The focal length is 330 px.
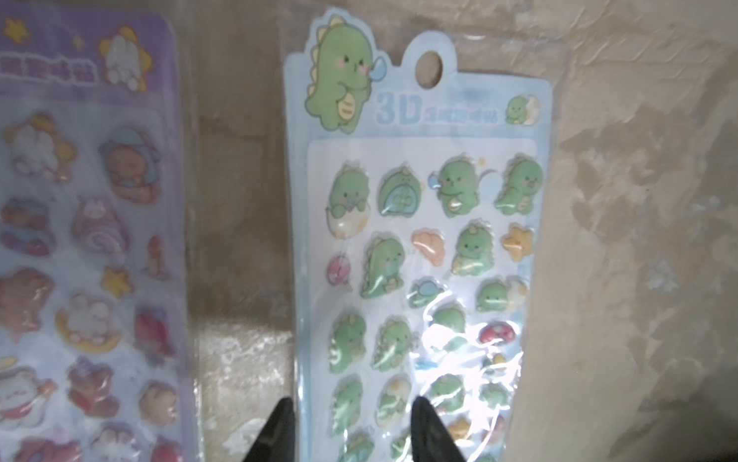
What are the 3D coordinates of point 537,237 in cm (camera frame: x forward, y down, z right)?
(13.0, 0.2, 6.4)

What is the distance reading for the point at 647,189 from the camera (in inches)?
5.46

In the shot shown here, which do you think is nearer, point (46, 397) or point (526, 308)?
point (46, 397)

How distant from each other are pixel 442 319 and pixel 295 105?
0.088m

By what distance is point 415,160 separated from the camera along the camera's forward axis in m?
0.106

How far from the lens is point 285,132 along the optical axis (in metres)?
0.093

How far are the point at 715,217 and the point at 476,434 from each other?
14.0 centimetres

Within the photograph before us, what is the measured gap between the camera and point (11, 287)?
84mm

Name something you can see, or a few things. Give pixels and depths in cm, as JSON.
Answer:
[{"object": "green dinosaur sheet", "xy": [426, 264], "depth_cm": 11.9}]

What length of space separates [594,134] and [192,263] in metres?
0.143

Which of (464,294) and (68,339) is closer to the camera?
(68,339)

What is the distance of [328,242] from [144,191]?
53 millimetres

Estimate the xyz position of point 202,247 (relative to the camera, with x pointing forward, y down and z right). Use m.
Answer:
(0.096, 0.004, -0.049)

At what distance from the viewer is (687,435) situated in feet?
0.659

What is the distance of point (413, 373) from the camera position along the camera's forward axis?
0.132m

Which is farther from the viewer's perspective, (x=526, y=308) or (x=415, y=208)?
(x=526, y=308)

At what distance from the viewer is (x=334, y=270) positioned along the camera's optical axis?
0.360 feet

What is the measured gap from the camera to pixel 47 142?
7.8 centimetres
